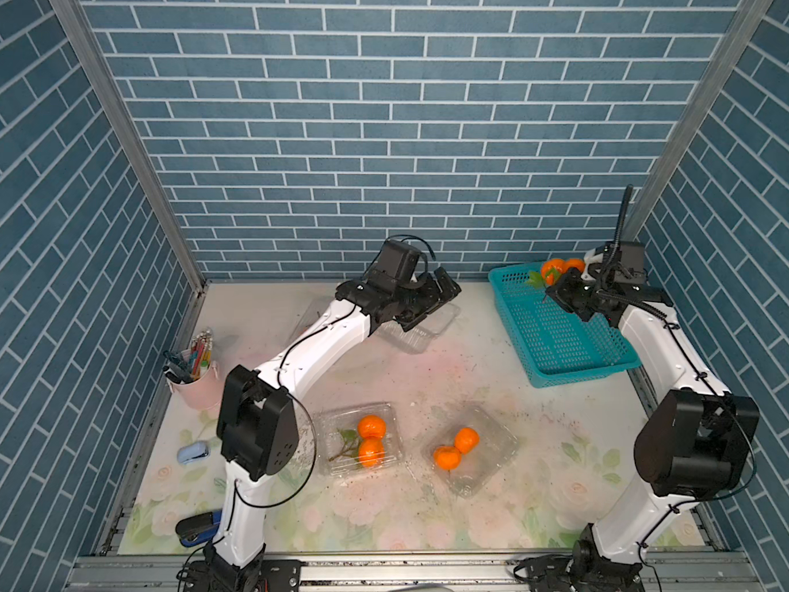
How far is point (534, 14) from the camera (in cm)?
76.0
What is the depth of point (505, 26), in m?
0.776
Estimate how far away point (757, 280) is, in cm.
74.5
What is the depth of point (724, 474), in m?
0.490
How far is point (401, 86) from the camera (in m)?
0.854
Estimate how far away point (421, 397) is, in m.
1.000
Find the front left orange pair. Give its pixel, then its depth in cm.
(366, 443), 87.2 cm
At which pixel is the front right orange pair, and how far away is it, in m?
(466, 440), 0.882 m
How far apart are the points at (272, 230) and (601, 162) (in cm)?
83.2
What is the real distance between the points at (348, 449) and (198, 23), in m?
0.863
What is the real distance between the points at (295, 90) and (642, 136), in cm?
76.3
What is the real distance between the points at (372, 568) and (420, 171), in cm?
84.4
